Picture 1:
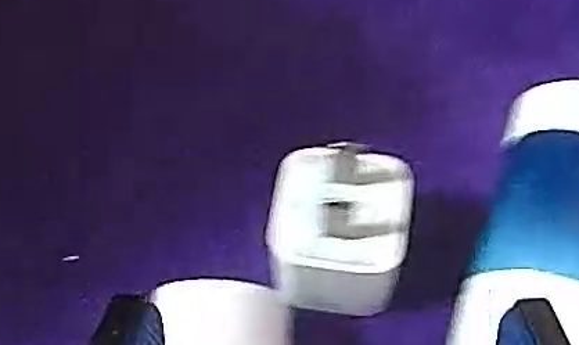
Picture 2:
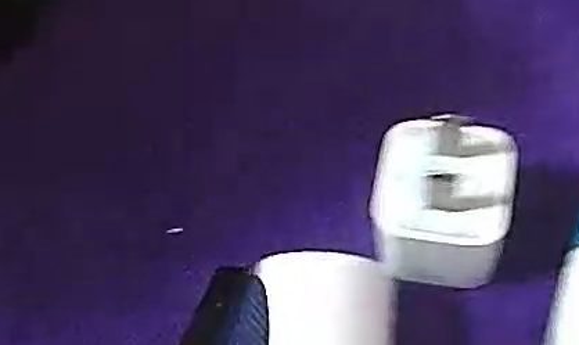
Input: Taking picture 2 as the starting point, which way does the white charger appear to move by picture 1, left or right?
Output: left
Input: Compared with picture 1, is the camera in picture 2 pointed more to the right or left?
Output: left
